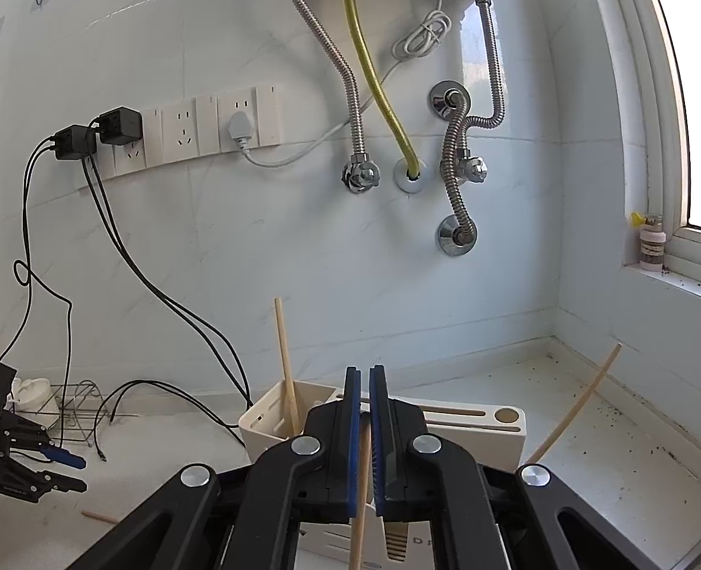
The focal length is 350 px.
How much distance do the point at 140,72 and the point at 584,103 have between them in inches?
26.95

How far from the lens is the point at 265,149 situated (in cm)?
44.2

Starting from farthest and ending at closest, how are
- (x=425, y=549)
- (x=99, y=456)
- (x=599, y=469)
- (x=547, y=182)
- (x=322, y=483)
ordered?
(x=547, y=182)
(x=99, y=456)
(x=599, y=469)
(x=425, y=549)
(x=322, y=483)

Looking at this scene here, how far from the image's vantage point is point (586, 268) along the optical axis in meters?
0.486

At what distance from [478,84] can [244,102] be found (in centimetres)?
34.8

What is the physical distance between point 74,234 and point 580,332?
869mm

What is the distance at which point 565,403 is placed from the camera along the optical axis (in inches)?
17.65

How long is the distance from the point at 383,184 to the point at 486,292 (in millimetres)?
247

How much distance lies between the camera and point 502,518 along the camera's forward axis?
2.38 inches

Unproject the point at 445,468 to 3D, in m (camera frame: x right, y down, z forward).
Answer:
(0.020, 0.039, 0.066)

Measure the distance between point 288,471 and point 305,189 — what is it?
0.439 m

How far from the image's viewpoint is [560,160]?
500 millimetres

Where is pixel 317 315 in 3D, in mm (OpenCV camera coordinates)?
(-50, 45, 523)

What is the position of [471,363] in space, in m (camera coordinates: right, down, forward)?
(0.211, 0.136, 0.573)

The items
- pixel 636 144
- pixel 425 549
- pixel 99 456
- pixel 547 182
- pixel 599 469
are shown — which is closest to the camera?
pixel 425 549

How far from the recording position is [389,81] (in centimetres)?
43.6

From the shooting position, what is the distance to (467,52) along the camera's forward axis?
1.418 feet

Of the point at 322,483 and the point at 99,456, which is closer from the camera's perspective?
the point at 322,483

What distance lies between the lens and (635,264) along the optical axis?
15.59 inches

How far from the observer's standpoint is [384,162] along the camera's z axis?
0.470 m

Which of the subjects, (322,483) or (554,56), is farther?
(554,56)

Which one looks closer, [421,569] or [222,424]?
[421,569]

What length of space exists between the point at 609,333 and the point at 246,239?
0.576 metres
